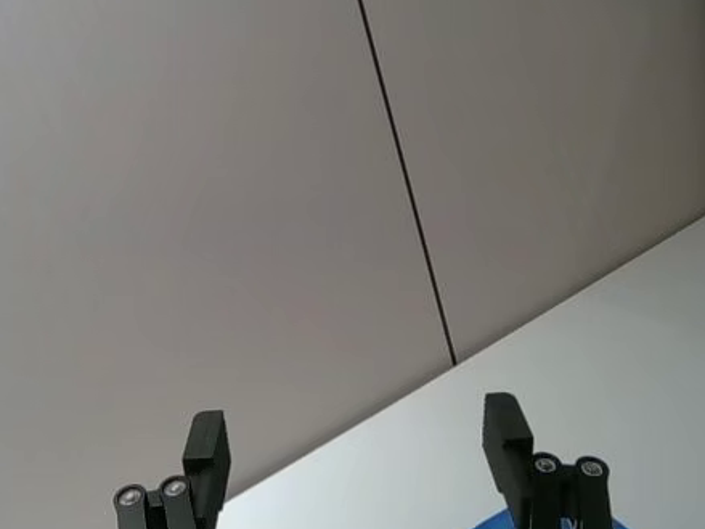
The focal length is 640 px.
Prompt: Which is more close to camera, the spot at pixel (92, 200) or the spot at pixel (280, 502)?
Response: the spot at pixel (92, 200)

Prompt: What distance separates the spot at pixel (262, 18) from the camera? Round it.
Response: 0.46 m

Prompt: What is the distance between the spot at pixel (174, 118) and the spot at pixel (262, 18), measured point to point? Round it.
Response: 0.10 m

